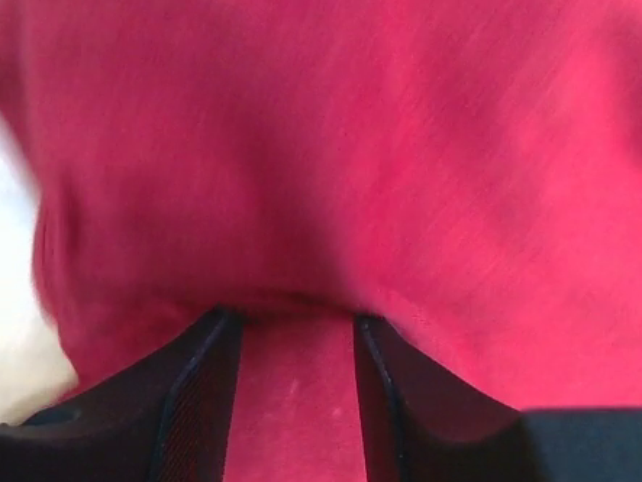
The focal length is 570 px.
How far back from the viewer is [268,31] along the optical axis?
0.127 metres

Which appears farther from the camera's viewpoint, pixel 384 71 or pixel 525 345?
pixel 525 345

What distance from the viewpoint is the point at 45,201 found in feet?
0.432

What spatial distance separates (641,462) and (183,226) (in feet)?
0.390

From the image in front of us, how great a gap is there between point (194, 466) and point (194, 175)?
2.69 inches

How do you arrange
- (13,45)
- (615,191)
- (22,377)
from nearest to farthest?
(13,45), (22,377), (615,191)

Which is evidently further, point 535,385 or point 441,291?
point 535,385

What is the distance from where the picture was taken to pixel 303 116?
0.433 feet

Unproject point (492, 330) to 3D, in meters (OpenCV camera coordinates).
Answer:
(0.050, 0.026, 0.167)

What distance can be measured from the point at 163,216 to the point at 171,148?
17 mm

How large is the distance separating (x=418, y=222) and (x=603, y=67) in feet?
0.214

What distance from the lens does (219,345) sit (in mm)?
114

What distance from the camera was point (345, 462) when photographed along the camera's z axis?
6.73 inches

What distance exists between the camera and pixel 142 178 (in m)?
0.134

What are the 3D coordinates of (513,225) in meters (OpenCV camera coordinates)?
(0.053, -0.004, 0.155)

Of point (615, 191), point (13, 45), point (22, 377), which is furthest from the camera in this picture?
point (615, 191)

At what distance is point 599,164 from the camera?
0.160m

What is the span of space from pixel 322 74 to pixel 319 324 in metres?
0.068

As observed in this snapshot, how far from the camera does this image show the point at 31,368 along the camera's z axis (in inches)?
5.60

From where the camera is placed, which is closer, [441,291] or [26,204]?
[26,204]

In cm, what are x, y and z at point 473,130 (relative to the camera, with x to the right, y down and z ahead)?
(3.9, -2.9, 14.7)

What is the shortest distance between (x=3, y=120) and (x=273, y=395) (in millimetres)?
99

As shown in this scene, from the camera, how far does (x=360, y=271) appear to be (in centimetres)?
14.8
